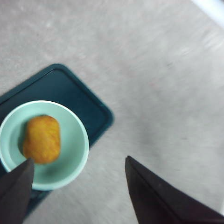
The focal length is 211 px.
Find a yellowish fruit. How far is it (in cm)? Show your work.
Pixel: (42, 139)
Edge pixels: (41, 115), (41, 163)
Size in the image = 163 − 115 = 48 px
Real size ≈ 7.1 cm
Distance = focal length × real size ÷ size in the image = 211 × 7.1 ÷ 48 = 31.2 cm
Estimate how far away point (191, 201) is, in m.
0.076
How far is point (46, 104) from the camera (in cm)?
31.9
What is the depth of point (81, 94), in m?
0.408
